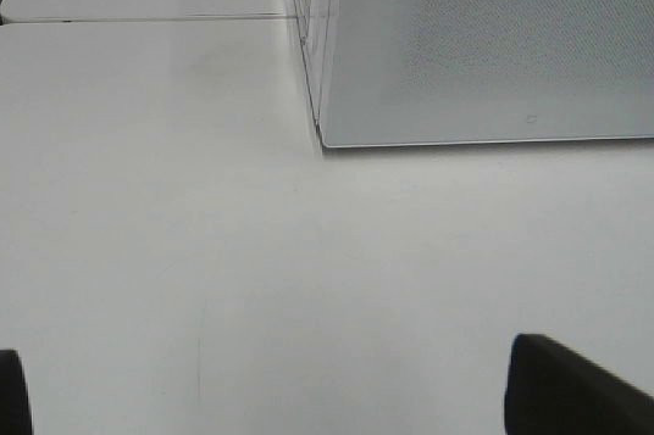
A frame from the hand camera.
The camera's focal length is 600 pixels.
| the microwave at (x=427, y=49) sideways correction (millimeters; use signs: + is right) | 129 |
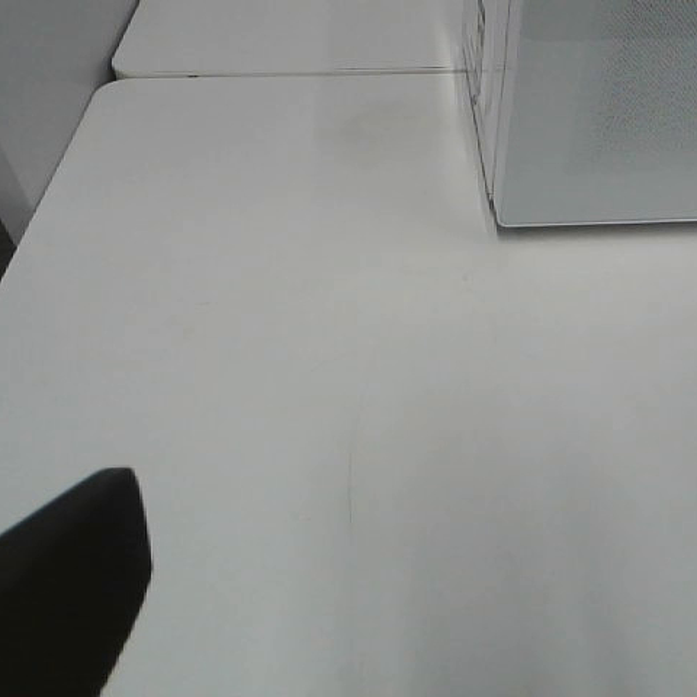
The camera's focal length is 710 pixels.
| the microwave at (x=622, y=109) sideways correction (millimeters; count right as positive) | 132 |
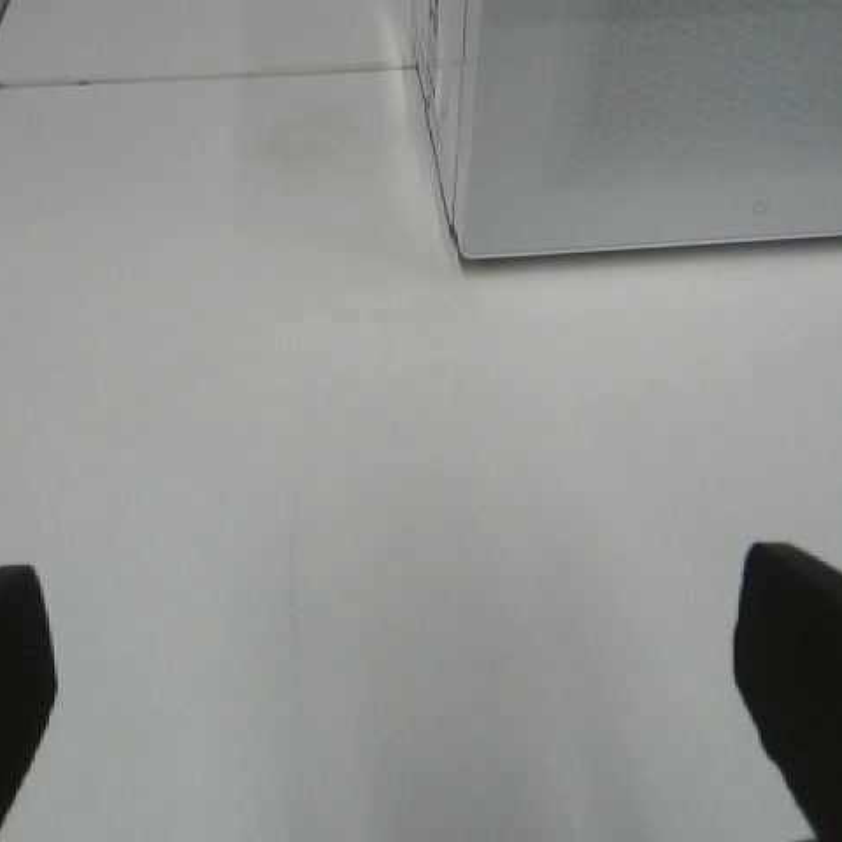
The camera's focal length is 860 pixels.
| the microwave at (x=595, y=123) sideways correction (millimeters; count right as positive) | 118 |
